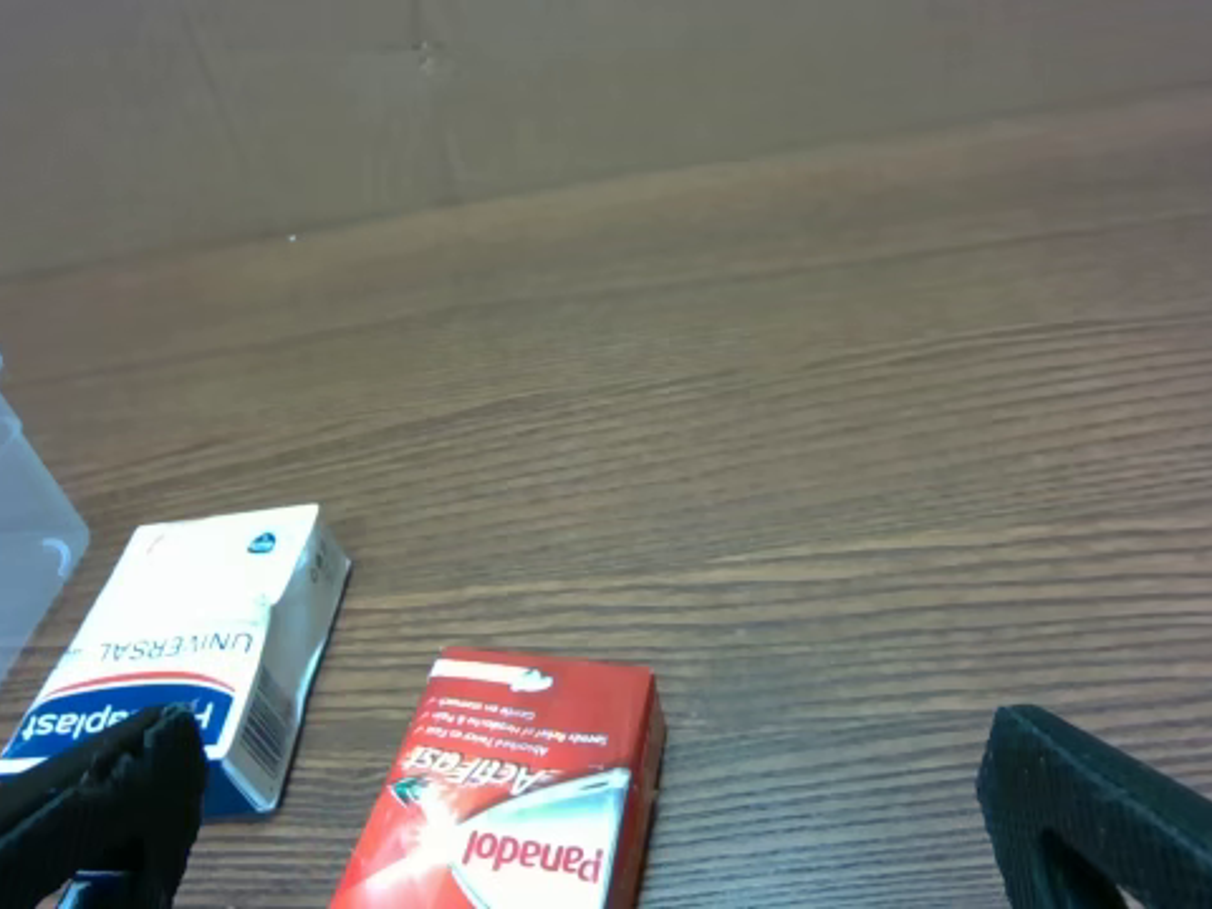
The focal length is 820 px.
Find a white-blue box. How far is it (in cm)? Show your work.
Pixel: (183, 660)
Opposite edges: (83, 621), (308, 689)
Size in the image = sqrt((308 - 83)^2 + (689 - 621)^2) = 235 px
Actual size: about 8.2 cm
Depth = focal length * actual size / size in the image = 820 * 8.2 / 235 = 28.6 cm
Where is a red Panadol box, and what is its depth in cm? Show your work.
Pixel: (513, 789)
Opposite edges: (388, 777), (652, 799)
Size in the image = sqrt((652 - 388)^2 + (799 - 777)^2) = 265 px
Actual size: about 7.2 cm
Depth = focal length * actual size / size in the image = 820 * 7.2 / 265 = 22.3 cm
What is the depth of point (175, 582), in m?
0.293
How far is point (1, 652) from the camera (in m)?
0.318
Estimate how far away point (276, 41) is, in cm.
54.5
